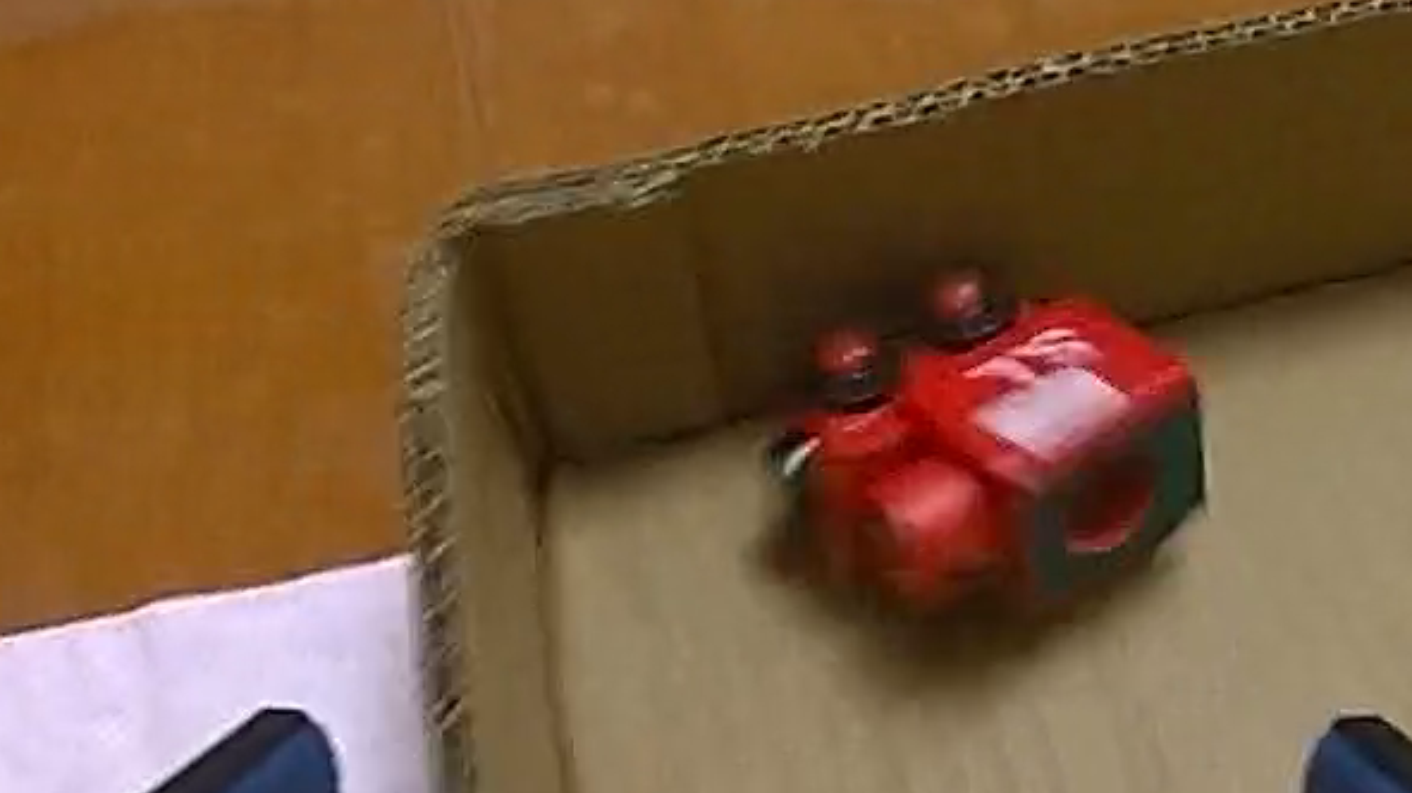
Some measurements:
Looking at the red toy vehicle at 1009,452, how wide is it? I need it in cm. A rough figure will do.

Approximately 6 centimeters.

Give the depth of the red toy vehicle at 1009,452 relative to the camera. I need it in cm. A rough figure will do.

The depth is 26 centimeters.

